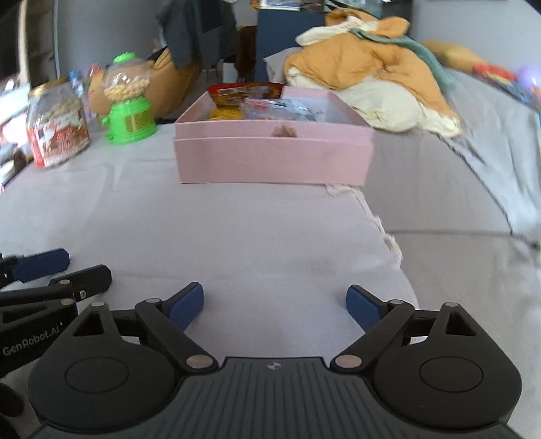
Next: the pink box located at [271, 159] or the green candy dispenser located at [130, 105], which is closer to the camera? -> the pink box
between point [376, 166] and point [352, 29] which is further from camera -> point [352, 29]
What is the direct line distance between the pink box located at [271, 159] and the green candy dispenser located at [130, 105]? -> approx. 26.6 centimeters
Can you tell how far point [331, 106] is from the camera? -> approx. 35.4 centimeters
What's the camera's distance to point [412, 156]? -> approx. 52.9 centimeters
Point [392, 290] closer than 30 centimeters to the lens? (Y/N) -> Y
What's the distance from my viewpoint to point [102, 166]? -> approx. 28.0 centimeters
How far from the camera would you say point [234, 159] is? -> approx. 23.4 centimeters
